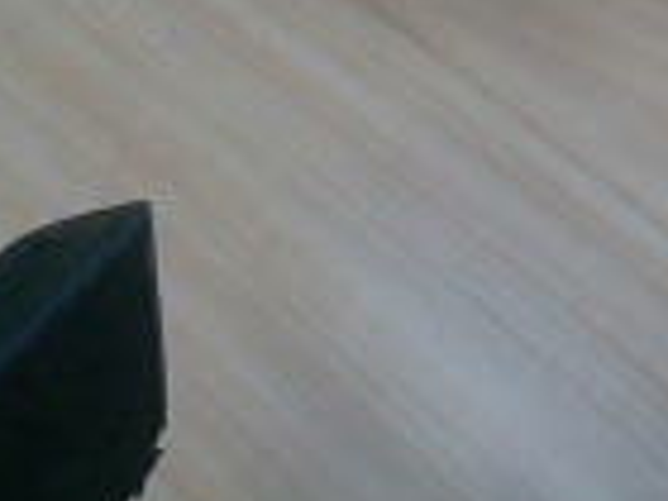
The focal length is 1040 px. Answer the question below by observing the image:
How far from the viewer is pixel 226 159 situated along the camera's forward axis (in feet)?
0.641

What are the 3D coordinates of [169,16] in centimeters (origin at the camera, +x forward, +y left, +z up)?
(22.4, 3.4, 5.0)

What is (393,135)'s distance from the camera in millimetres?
194

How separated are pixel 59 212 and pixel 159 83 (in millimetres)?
35

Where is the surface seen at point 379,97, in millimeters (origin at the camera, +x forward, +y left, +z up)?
(201, -9, 30)

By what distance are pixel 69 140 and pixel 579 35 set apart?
0.102 meters

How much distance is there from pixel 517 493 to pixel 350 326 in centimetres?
3.9

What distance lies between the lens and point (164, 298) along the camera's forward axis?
0.584ft

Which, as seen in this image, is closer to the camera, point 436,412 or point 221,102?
point 436,412

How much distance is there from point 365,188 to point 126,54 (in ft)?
0.209

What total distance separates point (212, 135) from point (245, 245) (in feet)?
0.093

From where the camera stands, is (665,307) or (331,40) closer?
(665,307)

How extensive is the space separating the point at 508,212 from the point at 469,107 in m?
0.027

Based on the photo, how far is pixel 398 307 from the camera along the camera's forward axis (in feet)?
0.557

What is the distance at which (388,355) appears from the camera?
6.48 inches

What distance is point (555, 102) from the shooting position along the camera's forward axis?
0.193 m

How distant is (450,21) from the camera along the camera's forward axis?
21.2 cm

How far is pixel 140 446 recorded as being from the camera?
9.4 cm

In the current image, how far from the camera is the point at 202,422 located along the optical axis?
0.162 metres

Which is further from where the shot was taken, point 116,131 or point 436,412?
point 116,131

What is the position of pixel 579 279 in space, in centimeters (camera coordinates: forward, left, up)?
(16.8, -4.1, -0.5)
